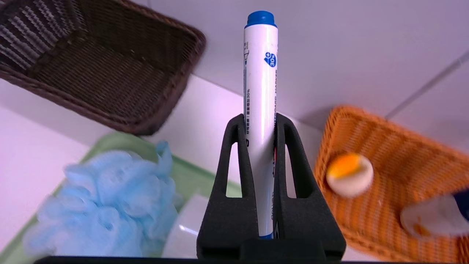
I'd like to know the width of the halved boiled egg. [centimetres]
7
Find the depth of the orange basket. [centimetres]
38
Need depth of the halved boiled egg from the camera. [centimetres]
35
